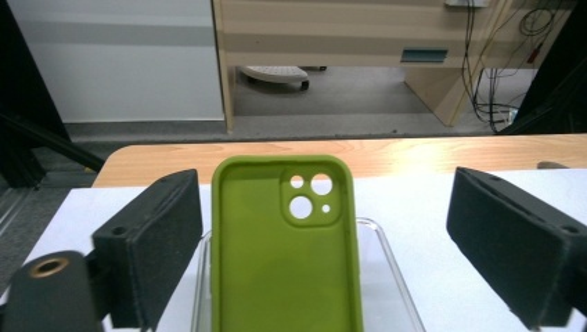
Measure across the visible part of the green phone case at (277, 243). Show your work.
Actual size ~ 7.7 cm
Endpoints: (212, 243), (357, 243)
Size in the image = 357 - 212 = 145 px
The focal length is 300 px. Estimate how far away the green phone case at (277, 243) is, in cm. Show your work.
Distance = focal length * actual size / size in the image = 300 * 7.7 / 145 = 15.9 cm
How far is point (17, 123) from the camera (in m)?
1.002
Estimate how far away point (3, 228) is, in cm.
103.0
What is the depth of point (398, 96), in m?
1.851
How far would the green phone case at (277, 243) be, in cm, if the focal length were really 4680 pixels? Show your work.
Distance = focal length * actual size / size in the image = 4680 * 7.7 / 145 = 248.5 cm
